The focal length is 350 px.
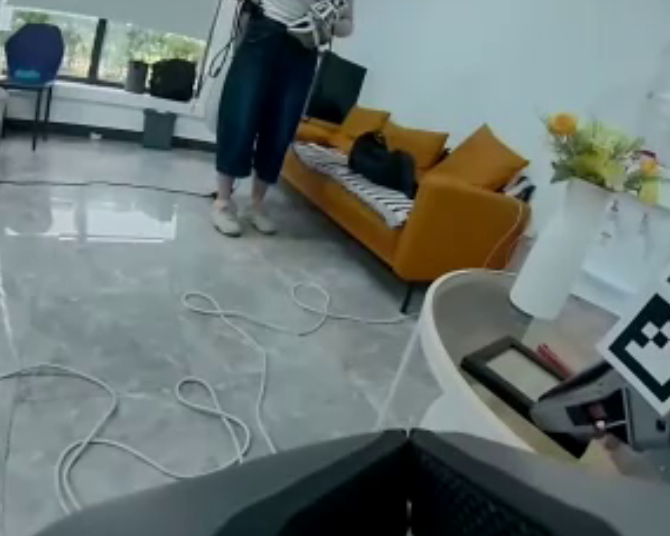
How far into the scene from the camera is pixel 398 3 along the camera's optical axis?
225.2 centimetres

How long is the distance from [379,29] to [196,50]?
1561 millimetres

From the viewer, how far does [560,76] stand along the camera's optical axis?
1.293 metres

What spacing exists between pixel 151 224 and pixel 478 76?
5.942 ft

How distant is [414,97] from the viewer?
6.988 ft

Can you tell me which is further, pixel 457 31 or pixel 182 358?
pixel 457 31

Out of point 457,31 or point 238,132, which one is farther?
point 457,31

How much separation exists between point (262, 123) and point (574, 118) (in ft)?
4.367

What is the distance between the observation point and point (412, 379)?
103.0 cm

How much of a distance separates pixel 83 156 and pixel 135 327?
181.7 cm

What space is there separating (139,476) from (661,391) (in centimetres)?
77.1

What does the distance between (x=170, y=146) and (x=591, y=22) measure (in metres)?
2.953

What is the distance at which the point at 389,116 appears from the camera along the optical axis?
2.235 meters

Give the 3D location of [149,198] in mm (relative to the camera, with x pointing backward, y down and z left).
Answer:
(-1765, -345, 962)

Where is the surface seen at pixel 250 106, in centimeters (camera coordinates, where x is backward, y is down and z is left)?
(-140.2, -65.8, 36.5)

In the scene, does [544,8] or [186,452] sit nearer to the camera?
[186,452]

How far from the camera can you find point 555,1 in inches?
49.55

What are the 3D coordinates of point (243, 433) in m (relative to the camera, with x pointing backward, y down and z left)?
(-0.733, 0.352, 0.203)

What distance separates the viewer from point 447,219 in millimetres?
1240

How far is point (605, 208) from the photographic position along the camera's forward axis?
448 millimetres

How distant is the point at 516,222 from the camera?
141.6cm

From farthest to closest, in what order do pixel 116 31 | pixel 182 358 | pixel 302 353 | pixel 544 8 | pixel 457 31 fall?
pixel 116 31 > pixel 457 31 > pixel 544 8 > pixel 302 353 > pixel 182 358

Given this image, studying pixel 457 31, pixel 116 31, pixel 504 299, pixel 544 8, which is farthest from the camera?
pixel 116 31
